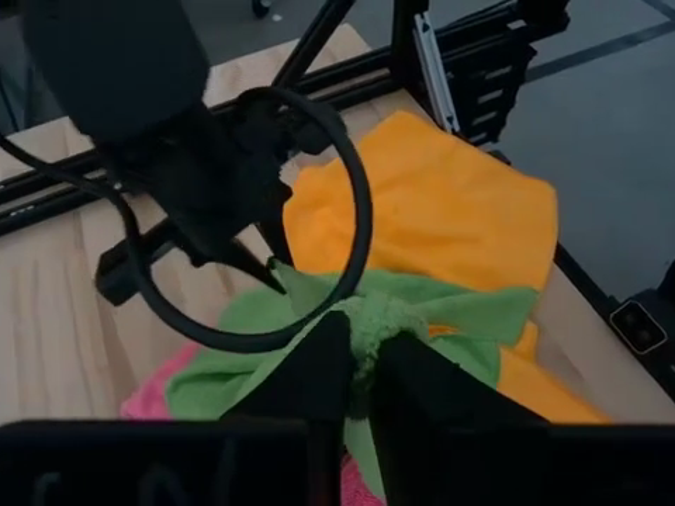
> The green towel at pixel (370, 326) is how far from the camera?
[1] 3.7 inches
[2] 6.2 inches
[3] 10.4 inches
1
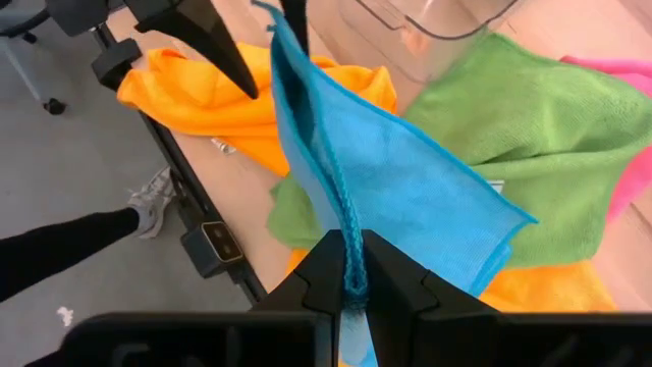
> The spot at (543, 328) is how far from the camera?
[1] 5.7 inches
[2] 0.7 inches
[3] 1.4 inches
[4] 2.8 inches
3
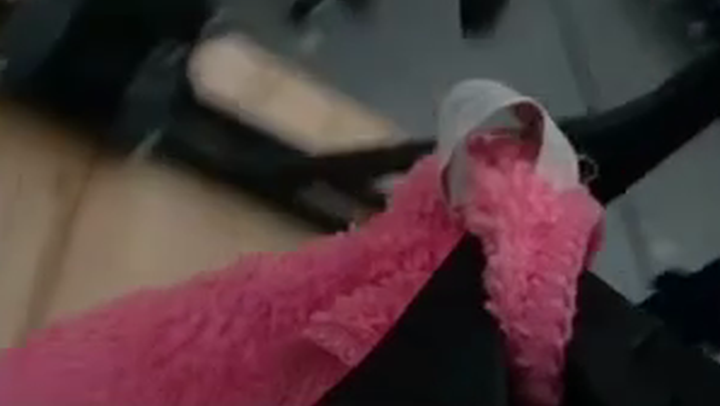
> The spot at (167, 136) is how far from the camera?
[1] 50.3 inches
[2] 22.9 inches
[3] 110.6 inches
2
